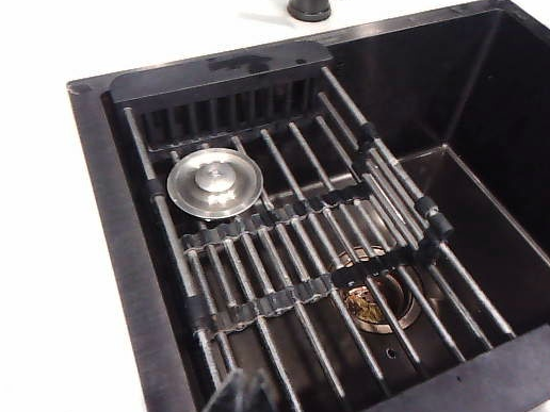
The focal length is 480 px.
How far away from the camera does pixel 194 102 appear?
0.451 metres

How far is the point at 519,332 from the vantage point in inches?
20.32

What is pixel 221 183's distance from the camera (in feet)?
1.426

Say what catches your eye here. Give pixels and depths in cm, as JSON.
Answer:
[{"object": "sink", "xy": [138, 294], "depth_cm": 30.6}]

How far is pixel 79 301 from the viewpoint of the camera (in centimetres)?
30.6

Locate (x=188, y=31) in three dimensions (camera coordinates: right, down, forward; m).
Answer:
(-0.089, -0.180, 0.499)

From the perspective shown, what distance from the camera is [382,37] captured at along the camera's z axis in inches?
20.00

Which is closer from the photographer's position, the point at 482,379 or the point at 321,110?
the point at 482,379

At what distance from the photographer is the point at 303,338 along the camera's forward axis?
497 millimetres

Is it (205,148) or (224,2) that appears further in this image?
(224,2)

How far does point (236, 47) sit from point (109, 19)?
13.6cm

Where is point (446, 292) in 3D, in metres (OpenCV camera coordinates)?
(0.135, 0.068, 0.378)

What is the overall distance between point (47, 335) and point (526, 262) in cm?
51.7

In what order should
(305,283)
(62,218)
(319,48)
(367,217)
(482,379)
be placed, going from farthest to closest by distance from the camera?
(319,48) > (367,217) > (305,283) > (62,218) > (482,379)

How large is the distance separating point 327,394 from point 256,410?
41.1 centimetres

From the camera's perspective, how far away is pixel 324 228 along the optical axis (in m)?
0.443

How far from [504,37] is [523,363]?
0.414m

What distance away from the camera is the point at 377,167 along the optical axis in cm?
42.8
